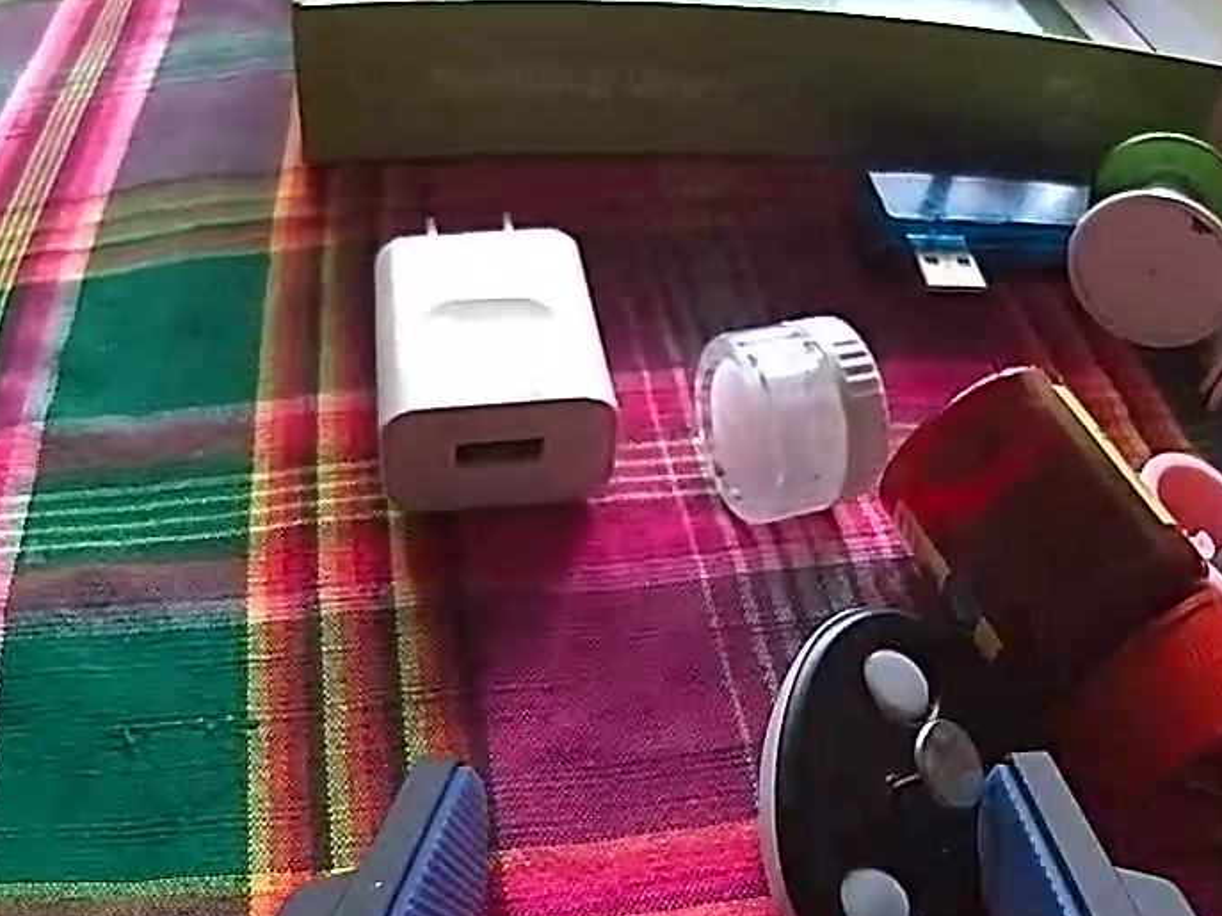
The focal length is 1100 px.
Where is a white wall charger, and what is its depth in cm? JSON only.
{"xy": [497, 406], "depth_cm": 14.1}
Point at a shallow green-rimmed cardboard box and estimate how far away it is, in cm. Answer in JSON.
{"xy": [902, 29], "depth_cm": 20.1}
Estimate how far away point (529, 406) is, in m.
0.142
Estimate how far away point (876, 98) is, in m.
0.214
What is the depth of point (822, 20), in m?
0.196
